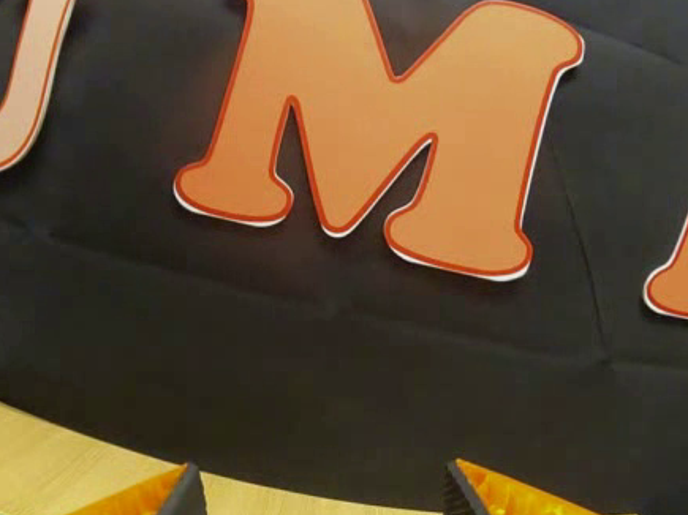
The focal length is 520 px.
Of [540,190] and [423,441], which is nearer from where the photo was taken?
[540,190]

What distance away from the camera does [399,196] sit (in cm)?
47.3

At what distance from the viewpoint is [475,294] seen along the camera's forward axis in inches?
19.44

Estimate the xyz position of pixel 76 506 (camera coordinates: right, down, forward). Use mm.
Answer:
(-299, 325, 460)

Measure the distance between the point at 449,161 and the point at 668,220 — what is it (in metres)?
0.258

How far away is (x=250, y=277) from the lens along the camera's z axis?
504 millimetres

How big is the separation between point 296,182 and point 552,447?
455 mm

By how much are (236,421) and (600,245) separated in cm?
45.5

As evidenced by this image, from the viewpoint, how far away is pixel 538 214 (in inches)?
18.59

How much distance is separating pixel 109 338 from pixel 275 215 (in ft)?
0.836

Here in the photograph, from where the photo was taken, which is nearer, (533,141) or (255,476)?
(533,141)

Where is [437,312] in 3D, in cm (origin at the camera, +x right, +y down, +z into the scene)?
(9.3, 6.2, 50.1)

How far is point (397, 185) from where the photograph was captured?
1.541 feet

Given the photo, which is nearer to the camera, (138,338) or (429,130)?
(429,130)

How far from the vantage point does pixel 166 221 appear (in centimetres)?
49.3

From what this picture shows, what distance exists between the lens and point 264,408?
1.799 feet

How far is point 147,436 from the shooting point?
576 millimetres

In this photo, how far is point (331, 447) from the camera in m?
0.561

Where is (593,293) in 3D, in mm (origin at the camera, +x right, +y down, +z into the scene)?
(261, 43, 489)

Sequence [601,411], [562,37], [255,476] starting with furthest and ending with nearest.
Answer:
[255,476] → [601,411] → [562,37]

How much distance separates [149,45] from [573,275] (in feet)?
1.673

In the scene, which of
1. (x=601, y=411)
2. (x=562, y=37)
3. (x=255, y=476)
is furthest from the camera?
(x=255, y=476)

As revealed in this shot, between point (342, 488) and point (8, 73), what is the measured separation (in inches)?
27.78
